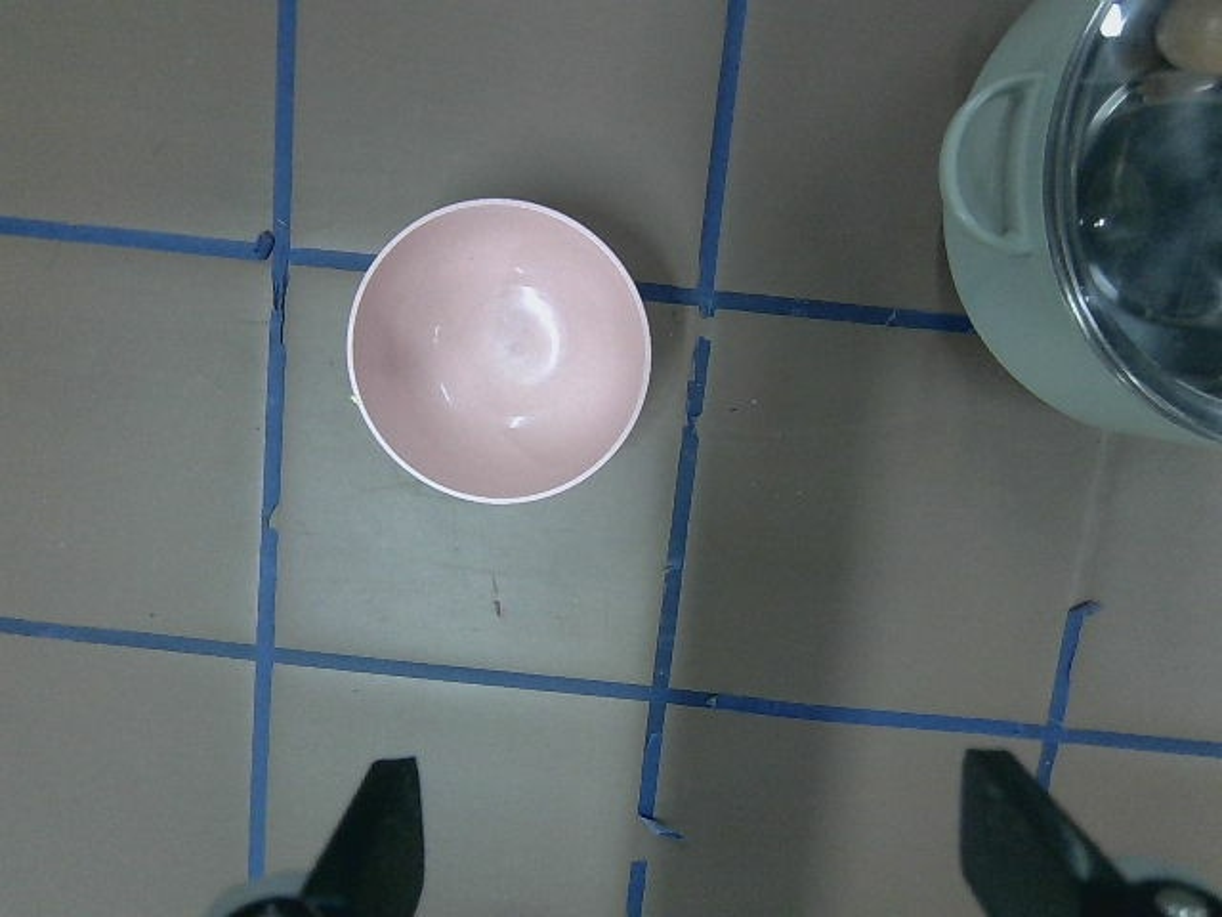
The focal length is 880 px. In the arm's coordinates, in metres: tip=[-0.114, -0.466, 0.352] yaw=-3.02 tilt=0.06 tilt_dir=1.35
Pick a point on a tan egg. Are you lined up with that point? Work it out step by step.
Tan egg: at (1190, 52)
Spot straight below the gripper: (650, 460)
Offset right in the image ≈ 0.250 m
Offset up in the image ≈ 0.201 m
Image right, in the arm's axes = (cos(yaw), sin(yaw)) = (cos(-3.02), sin(-3.02)) = (-0.993, -0.121)
Image up, in the arm's axes = (-sin(yaw), cos(yaw)) = (0.121, -0.993)
Move = offset right · image right + offset up · image up = 0.250 · (-0.993, -0.121) + 0.201 · (0.121, -0.993) = (-0.224, -0.230) m
Goal = tip + move = (-0.114, -0.466) + (-0.224, -0.230) = (-0.338, -0.696) m
Distance to move = √((-0.224)² + (-0.230)²) = 0.321 m
Lined up (within 0.02 m)? 0.321 ≥ 0.02, so no
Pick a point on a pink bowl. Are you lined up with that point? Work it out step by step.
Pink bowl: at (499, 329)
Spot straight below the gripper: (650, 460)
Offset right in the image ≈ -0.083 m
Offset up in the image ≈ 0.077 m
Image right, in the arm's axes = (cos(yaw), sin(yaw)) = (cos(-3.02), sin(-3.02)) = (-0.993, -0.121)
Image up, in the arm's axes = (-sin(yaw), cos(yaw)) = (0.121, -0.993)
Move = offset right · image right + offset up · image up = -0.083 · (-0.993, -0.121) + 0.077 · (0.121, -0.993) = (0.092, -0.066) m
Goal = tip + move = (-0.114, -0.466) + (0.092, -0.066) = (-0.022, -0.532) m
Distance to move = √(0.092² + (-0.066)²) = 0.113 m
Lined up (within 0.02 m)? 0.113 ≥ 0.02, so no
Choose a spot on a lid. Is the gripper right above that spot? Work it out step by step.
Lid: at (1135, 142)
Spot straight below the gripper: (650, 460)
Offset right in the image ≈ 0.239 m
Offset up in the image ≈ 0.165 m
Image right, in the arm's axes = (cos(yaw), sin(yaw)) = (cos(-3.02), sin(-3.02)) = (-0.993, -0.121)
Image up, in the arm's axes = (-sin(yaw), cos(yaw)) = (0.121, -0.993)
Move = offset right · image right + offset up · image up = 0.239 · (-0.993, -0.121) + 0.165 · (0.121, -0.993) = (-0.217, -0.193) m
Goal = tip + move = (-0.114, -0.466) + (-0.217, -0.193) = (-0.331, -0.659) m
Distance to move = √((-0.217)² + (-0.193)²) = 0.290 m
Lined up (within 0.02 m)? 0.290 ≥ 0.02, so no
